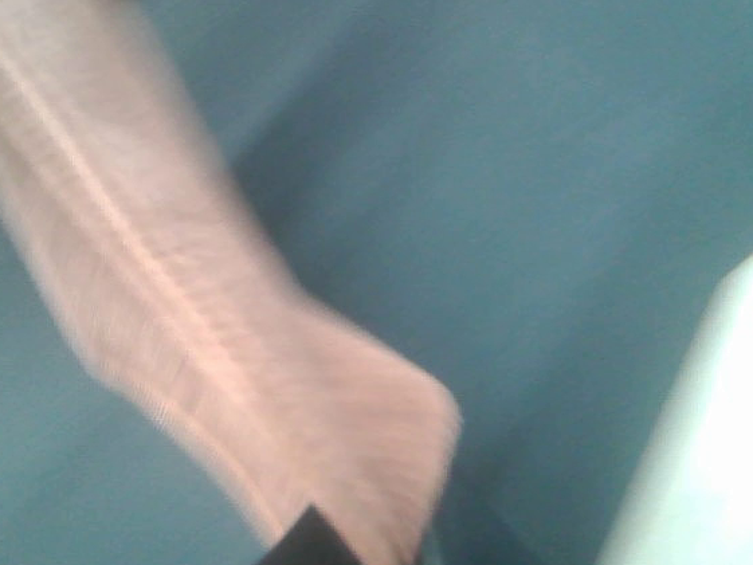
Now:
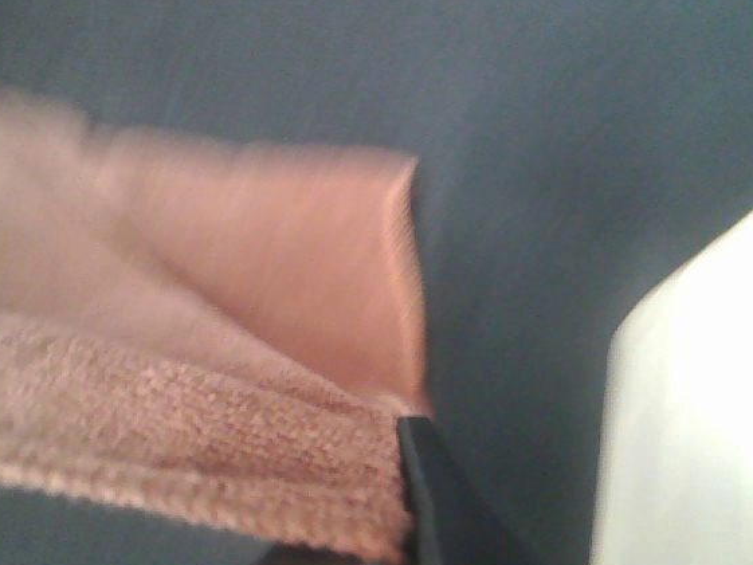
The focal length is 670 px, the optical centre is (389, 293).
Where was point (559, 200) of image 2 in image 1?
[706, 189]
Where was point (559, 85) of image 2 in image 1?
[723, 120]
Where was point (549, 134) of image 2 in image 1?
[710, 148]
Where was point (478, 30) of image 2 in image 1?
[677, 73]
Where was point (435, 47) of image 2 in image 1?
[646, 76]
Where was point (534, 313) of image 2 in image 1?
[674, 250]
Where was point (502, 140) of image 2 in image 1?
[677, 143]
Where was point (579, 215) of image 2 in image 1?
[718, 202]
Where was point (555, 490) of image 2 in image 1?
[661, 355]
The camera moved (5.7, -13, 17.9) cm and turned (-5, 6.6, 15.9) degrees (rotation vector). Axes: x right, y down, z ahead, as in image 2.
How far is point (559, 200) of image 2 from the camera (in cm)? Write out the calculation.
In image 1: (706, 189)
Lens distortion: small
Corrected for the turn = (706, 189) rotated by (5, -6.6, -15.9) degrees = (576, 63)
Parallax in y = 63 − 200 = -137 px
Pixels from centre = 63 − 293 = -230 px
Depth = (focal length × move down − pixels from centre × move ahead) ÷ parallax = (670 × (-13) − (-230) × 17.9) ÷ (-137) = (-8710 − (-4117)) ÷ (-137) = -4593 ÷ (-137) = 33.5 cm
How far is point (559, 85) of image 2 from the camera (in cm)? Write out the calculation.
In image 1: (723, 120)
Lens distortion: small
Corrected for the turn = (723, 120) rotated by (5, -6.6, -15.9) degrees = (575, -8)
Parallax in y = -8 − 85 = -93 px
Pixels from centre = -8 − 293 = -301 px
Depth = (focal length × move down − pixels from centre × move ahead) ÷ parallax = (670 × (-13) − (-301) × 17.9) ÷ (-93) = (-8710 − (-5387.9)) ÷ (-93) = -3322.1 ÷ (-93) = 35.7 cm
